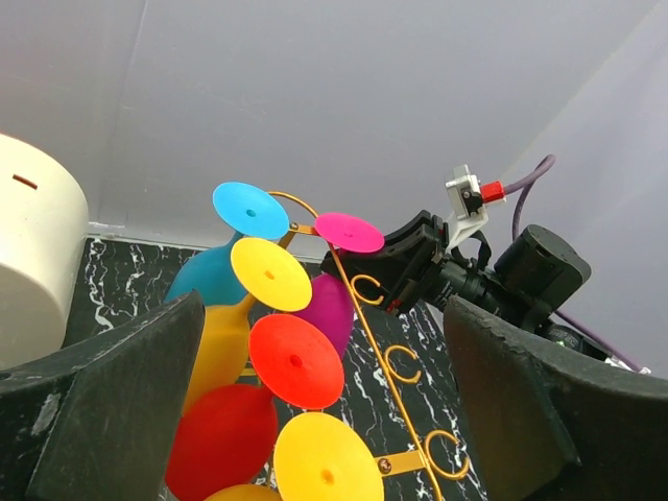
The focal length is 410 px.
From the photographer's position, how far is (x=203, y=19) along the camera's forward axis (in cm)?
54.9

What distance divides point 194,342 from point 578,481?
0.379ft

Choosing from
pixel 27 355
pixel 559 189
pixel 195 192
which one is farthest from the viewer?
pixel 559 189

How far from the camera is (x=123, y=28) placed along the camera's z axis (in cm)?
52.7

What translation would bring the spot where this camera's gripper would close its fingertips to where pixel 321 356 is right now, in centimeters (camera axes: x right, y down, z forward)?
(-0.1, 5.5, 14.3)

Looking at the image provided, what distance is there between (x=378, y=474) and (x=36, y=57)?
2.038 feet

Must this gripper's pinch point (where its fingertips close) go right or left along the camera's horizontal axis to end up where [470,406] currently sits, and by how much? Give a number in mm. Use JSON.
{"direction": "right", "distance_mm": 45}

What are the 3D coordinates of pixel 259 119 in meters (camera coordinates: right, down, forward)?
(-0.111, -0.222, 0.678)

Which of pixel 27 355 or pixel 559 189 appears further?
pixel 559 189

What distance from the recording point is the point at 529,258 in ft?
1.225

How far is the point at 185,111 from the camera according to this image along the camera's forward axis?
2.067ft

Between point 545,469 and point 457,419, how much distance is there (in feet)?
2.580

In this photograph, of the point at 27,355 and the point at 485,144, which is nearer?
the point at 27,355

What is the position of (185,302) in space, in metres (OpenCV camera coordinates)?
(-0.047, 0.016, 0.135)

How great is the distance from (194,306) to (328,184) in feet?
2.291

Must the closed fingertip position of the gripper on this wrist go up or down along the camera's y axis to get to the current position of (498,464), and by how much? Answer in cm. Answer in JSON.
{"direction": "down", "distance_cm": 3.4}

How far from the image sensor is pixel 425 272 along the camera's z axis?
390mm

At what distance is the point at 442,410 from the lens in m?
0.781

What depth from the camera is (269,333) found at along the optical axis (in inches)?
11.03

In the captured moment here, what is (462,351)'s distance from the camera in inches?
5.01

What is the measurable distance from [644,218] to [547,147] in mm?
248

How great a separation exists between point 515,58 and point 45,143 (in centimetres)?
78.9

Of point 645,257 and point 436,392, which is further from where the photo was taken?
point 436,392

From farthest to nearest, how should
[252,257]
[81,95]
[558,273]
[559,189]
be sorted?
[559,189] → [81,95] → [558,273] → [252,257]

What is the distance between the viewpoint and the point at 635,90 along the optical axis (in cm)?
71.0

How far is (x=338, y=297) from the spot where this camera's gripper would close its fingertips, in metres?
0.309

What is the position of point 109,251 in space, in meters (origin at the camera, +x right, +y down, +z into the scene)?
(-0.369, -0.004, 0.689)
